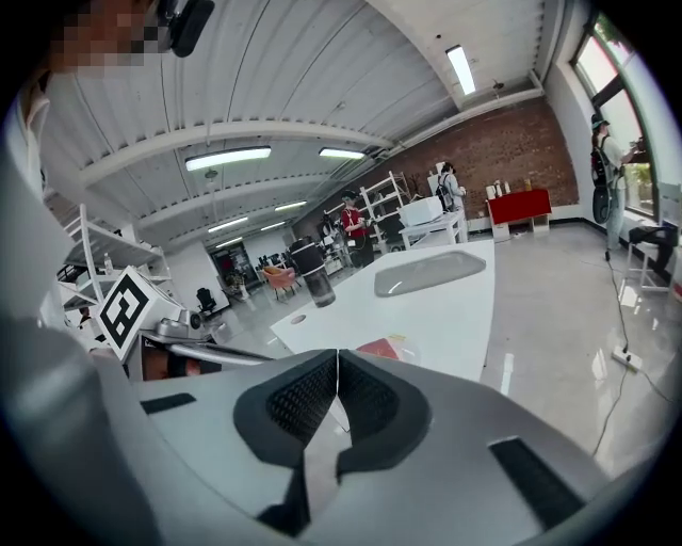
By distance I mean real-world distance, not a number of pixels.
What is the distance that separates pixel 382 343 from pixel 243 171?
378.5 centimetres

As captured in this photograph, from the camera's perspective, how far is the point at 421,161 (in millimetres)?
3225

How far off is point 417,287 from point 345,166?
4735 millimetres

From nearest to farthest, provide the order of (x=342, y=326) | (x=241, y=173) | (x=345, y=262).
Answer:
1. (x=342, y=326)
2. (x=241, y=173)
3. (x=345, y=262)

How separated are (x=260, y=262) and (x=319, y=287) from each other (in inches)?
209.48

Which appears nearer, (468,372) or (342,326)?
(468,372)

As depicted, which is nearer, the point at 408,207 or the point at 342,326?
the point at 342,326

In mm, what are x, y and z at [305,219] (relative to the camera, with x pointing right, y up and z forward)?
(-1285, 1901, 5686)

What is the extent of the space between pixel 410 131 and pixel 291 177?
3.270 metres

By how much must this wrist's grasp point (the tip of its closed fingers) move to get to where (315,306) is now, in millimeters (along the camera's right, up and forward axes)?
(-86, -83, 498)

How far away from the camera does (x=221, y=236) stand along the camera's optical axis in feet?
15.597

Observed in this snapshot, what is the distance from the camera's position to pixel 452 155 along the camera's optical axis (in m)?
2.658

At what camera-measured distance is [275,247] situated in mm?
5478

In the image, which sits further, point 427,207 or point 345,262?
point 345,262

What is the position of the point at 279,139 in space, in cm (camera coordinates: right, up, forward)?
(-101.7, 221.3, 216.9)

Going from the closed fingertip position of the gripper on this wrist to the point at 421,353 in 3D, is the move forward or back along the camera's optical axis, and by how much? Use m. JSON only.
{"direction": "forward", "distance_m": 0.130}

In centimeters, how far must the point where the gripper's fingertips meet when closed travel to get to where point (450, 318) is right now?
29.1

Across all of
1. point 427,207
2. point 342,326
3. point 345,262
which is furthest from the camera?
point 345,262

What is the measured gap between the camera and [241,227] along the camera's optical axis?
4863mm

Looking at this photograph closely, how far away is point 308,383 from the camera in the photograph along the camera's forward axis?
7.8cm

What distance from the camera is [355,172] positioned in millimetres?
4353

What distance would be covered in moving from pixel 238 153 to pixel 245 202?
9.222ft

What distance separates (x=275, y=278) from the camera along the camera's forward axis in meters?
3.753

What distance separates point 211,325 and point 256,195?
4.071 m

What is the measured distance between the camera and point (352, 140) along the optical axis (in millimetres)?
2708

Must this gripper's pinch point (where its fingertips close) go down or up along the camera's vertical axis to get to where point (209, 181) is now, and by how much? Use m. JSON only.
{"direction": "up", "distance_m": 1.525}

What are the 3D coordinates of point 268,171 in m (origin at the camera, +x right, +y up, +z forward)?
(-1.609, 2.222, 3.082)
